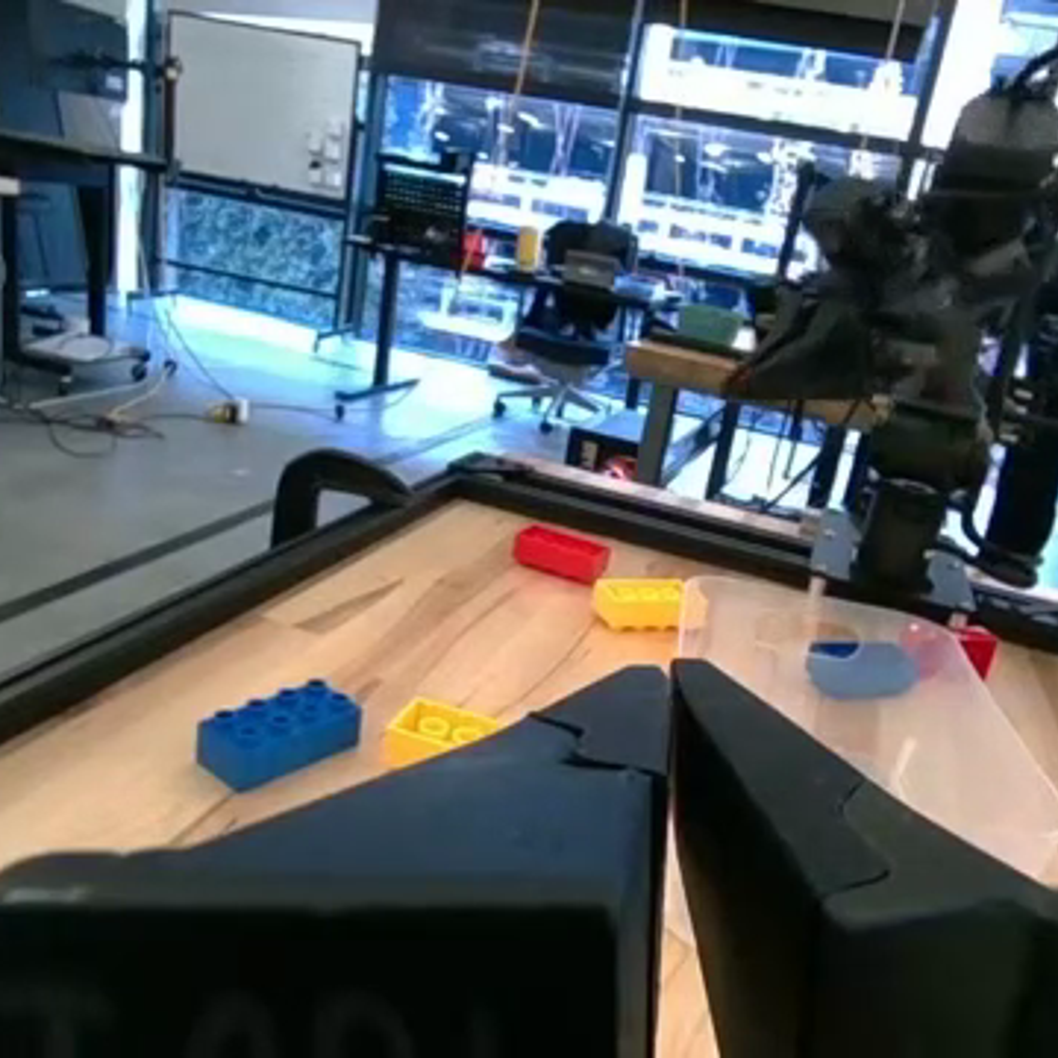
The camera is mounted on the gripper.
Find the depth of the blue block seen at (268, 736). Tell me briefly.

Around 0.406 m.

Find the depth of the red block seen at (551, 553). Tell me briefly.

Around 0.698 m.

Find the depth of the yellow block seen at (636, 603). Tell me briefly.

Around 0.629 m.

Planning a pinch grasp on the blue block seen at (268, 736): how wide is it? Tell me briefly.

0.035 m

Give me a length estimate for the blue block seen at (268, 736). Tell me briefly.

Around 0.072 m long.

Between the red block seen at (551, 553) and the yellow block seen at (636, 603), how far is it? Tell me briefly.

approx 0.096 m

